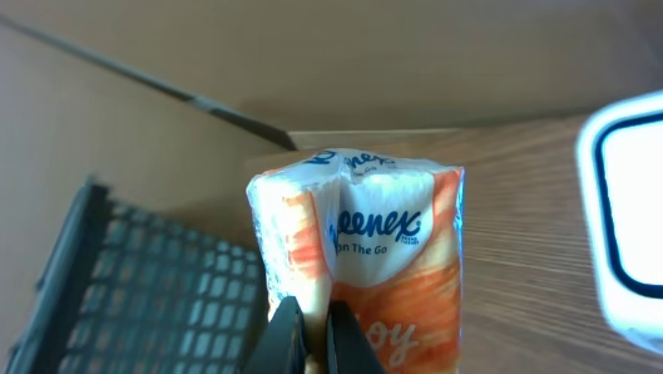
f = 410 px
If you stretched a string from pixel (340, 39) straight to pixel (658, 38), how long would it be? About 19.7 cm.
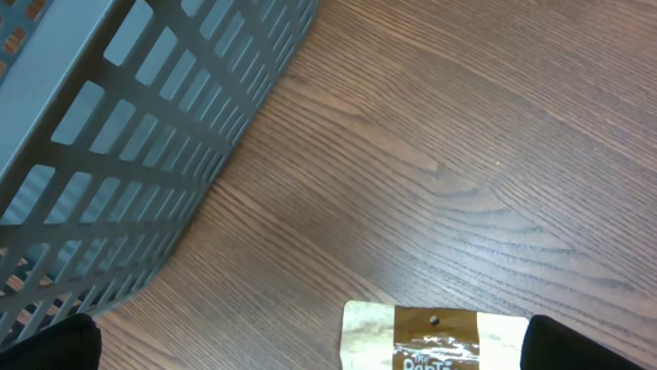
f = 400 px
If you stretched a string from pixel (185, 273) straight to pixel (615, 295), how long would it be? About 38.3 cm.
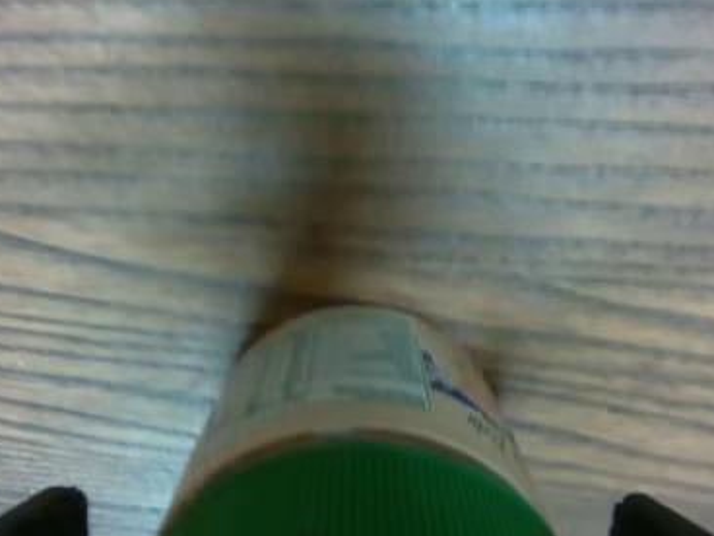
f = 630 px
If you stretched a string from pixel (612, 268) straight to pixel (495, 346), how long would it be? About 3.2 cm.
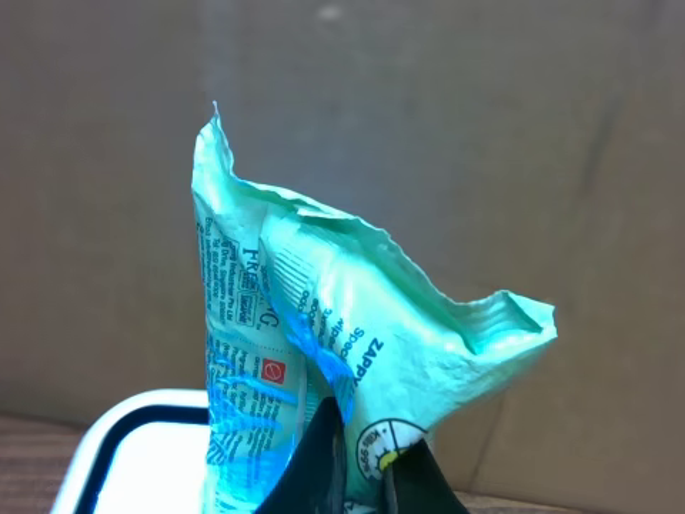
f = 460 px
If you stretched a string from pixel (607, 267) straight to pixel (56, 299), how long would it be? About 25.3 cm.
